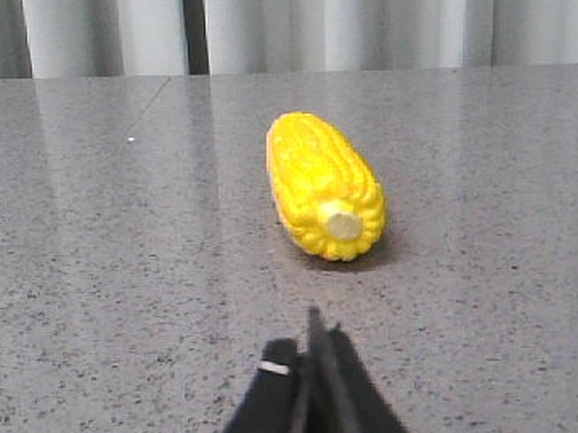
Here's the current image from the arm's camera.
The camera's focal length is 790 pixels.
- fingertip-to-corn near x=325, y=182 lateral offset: right: 0.8 centimetres
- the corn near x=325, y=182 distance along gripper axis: 24.1 centimetres
